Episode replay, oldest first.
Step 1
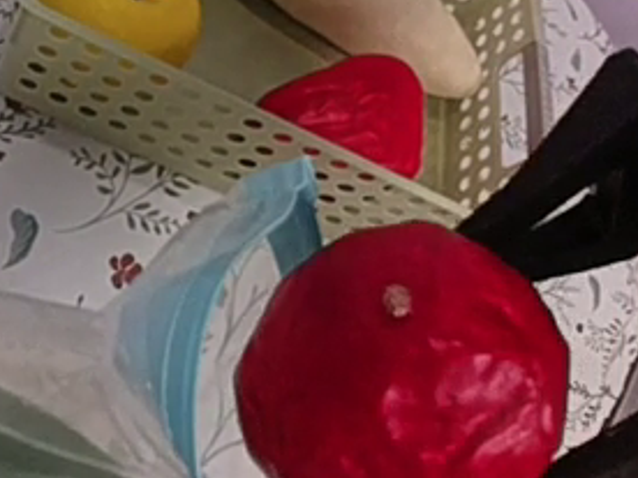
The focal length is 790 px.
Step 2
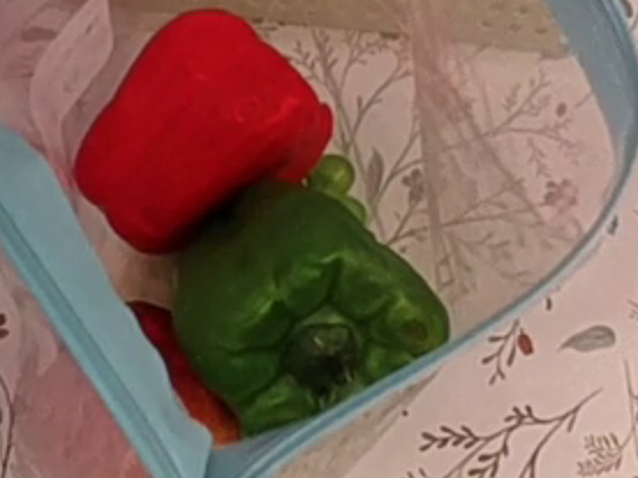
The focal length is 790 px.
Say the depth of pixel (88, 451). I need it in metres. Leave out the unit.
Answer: 0.313
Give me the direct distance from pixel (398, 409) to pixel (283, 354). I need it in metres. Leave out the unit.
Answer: 0.133
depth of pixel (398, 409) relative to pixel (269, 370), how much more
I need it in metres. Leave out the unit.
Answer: 0.118
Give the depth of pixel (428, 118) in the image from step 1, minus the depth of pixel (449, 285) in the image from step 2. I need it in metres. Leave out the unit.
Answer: 0.144
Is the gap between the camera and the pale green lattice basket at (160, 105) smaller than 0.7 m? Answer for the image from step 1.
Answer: Yes.
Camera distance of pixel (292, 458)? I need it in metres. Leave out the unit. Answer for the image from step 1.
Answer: 0.151
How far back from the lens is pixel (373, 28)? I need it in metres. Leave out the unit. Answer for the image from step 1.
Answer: 0.433
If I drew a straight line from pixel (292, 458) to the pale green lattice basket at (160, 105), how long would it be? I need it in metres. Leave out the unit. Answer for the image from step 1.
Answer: 0.208
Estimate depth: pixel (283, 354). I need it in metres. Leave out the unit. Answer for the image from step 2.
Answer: 0.217
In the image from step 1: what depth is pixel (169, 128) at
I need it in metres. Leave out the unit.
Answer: 0.337
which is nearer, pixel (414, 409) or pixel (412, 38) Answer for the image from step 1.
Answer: pixel (414, 409)
